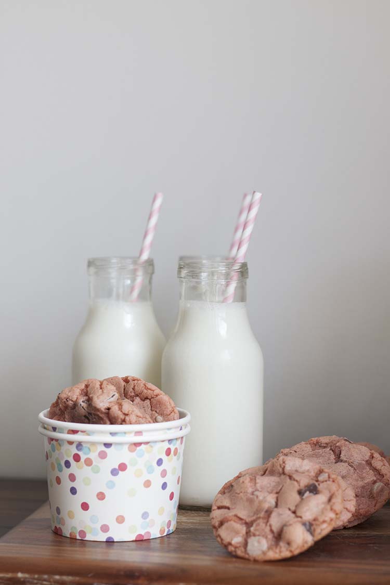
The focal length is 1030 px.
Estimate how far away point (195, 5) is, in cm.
73.8
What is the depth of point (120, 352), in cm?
66.2
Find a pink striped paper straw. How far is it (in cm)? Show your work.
Pixel: (243, 243)
Opposite edges: (226, 302), (258, 193)
Size in the image = √((258 - 226)² + (302 - 193)²) = 114 px
True size ≈ 7.1 cm
Distance = focal length · true size / size in the image = 1030 · 7.1 / 114 = 64.1 cm
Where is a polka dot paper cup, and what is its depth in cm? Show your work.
Pixel: (113, 478)
Opposite edges: (48, 480), (180, 476)
Size in the image = √((180 - 48)² + (480 - 476)²) = 132 px
True size ≈ 7.1 cm
Distance = focal length · true size / size in the image = 1030 · 7.1 / 132 = 55.4 cm
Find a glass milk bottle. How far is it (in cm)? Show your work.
Pixel: (214, 377)
Opposite edges: (210, 260), (210, 504)
Size in the image = 504 - 260 = 244 px
True size ≈ 14.9 cm
Distance = focal length · true size / size in the image = 1030 · 14.9 / 244 = 62.9 cm
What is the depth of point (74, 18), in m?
0.753
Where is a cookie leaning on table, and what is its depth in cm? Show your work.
Pixel: (276, 509)
Opposite edges: (213, 529), (341, 487)
Size in the image = √((341 - 213)² + (529 - 487)²) = 135 px
True size ≈ 6.9 cm
Distance = focal length · true size / size in the image = 1030 · 6.9 / 135 = 52.6 cm
